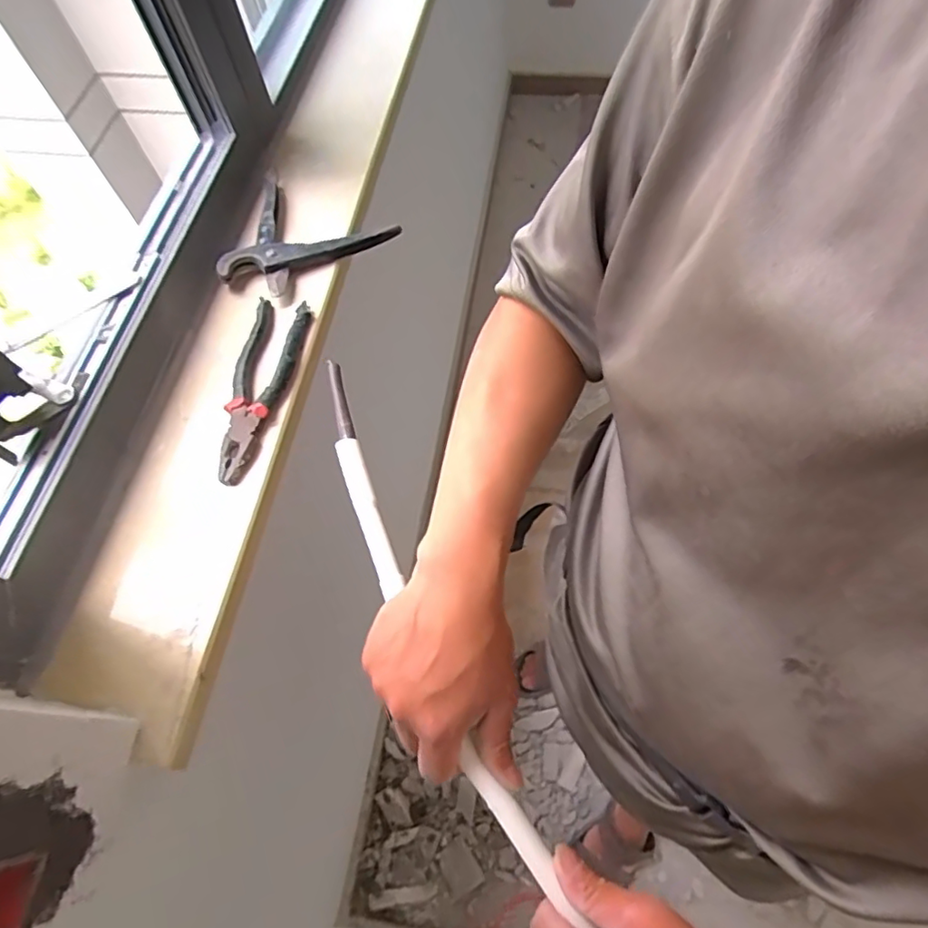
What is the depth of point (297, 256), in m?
0.599
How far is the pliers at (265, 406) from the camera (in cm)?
53.6
